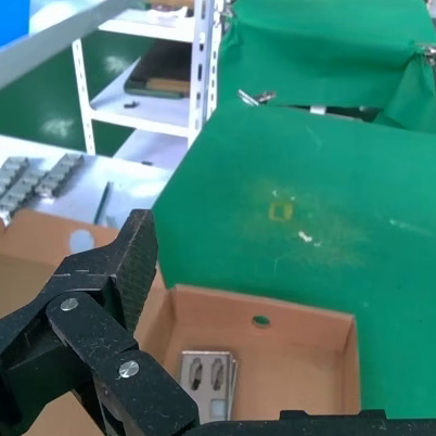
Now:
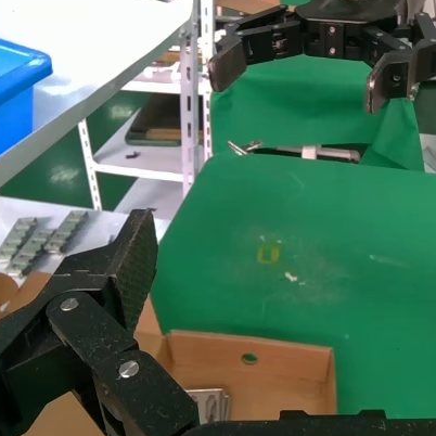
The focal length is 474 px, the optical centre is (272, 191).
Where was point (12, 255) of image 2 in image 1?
[0, 195]
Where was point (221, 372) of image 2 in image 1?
[229, 334]
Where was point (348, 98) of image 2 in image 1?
[366, 57]
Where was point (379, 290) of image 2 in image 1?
[400, 257]
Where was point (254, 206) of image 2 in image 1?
[266, 160]
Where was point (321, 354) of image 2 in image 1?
[340, 321]
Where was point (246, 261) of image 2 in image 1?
[257, 217]
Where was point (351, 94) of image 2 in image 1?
[369, 54]
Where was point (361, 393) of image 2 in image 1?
[381, 366]
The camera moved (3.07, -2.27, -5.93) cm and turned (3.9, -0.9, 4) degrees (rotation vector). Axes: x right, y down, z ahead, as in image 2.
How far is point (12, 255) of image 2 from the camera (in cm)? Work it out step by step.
In image 1: (0, 195)
Lens distortion: small
Corrected for the turn = (0, 195) rotated by (-3.9, 0.9, -4) degrees = (11, 246)
Disparity in y = 246 − 255 = -9 px, too small to triangulate
Depth ≈ 80.0 cm
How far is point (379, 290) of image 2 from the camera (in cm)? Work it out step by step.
In image 1: (400, 257)
Lens distortion: small
Corrected for the turn = (400, 257) rotated by (-3.9, 0.9, -4) degrees = (415, 281)
Disparity in x = 415 − 379 = 36 px
Pixels from centre = 415 − 272 = 143 px
Depth = (focal length × move right − pixels from centre × move ahead) / disparity = (474 × 3.07 − 143 × (-5.93)) / 36 = (1455.18 − (-847.99)) / 36 = 2303.17 / 36 = 64.0 cm
